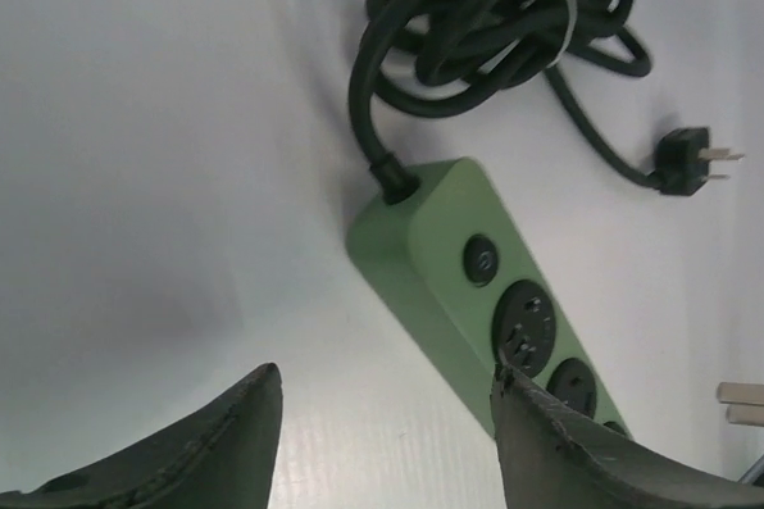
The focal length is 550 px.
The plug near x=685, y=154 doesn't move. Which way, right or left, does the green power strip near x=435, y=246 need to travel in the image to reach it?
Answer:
right
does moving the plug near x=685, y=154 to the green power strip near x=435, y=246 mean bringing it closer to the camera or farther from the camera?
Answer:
closer
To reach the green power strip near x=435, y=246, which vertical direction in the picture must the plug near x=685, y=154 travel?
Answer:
down
